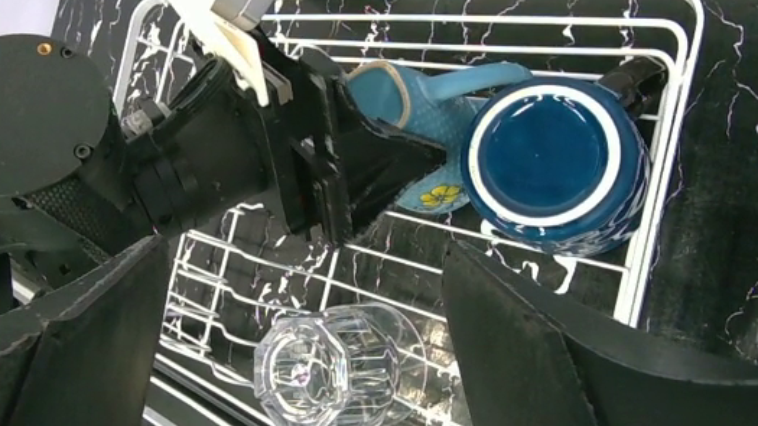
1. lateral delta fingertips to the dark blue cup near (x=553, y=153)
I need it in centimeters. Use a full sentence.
Taken left-right from the claw, the dark blue cup near (x=553, y=153) is located 12.0cm right.
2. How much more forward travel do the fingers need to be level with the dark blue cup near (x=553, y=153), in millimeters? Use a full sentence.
The fingertips would come level with the dark blue cup near (x=553, y=153) after a forward move of 101mm.
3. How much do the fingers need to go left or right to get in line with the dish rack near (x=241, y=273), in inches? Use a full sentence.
The left/right gap between the gripper fingers and the dish rack near (x=241, y=273) measures 2.2in left.
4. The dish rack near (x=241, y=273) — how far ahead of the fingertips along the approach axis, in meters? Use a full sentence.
Looking down the gripper's axis, the fingertips are behind the dish rack near (x=241, y=273) by 0.182m.
